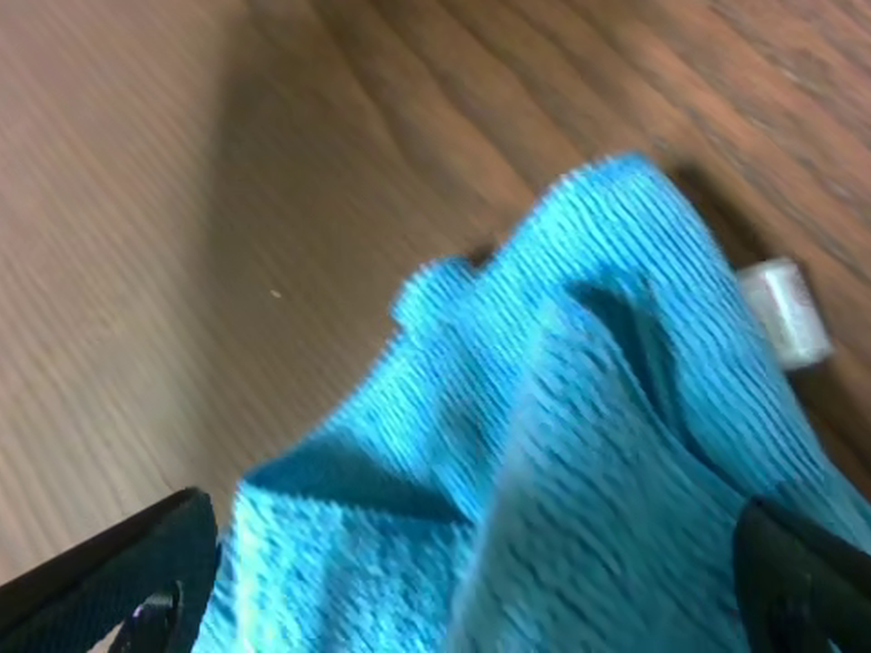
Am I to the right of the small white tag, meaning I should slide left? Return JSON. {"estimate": false}
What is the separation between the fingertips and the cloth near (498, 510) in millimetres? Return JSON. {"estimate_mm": 8}
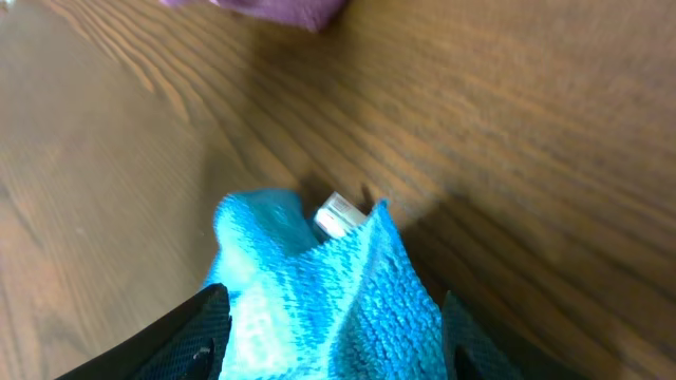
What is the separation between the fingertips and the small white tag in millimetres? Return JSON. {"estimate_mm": 77}
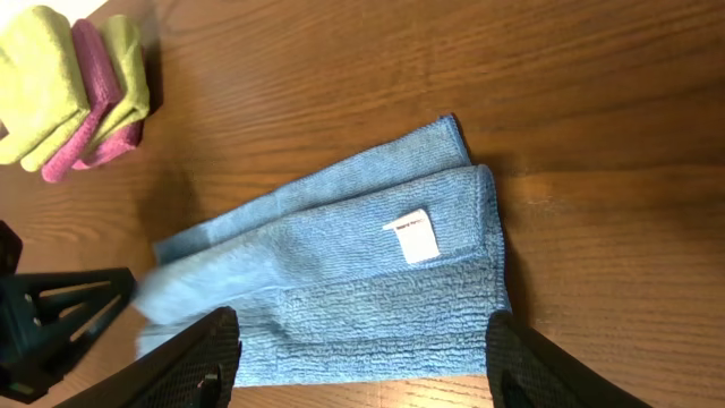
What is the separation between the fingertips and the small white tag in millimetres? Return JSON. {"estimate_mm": 110}
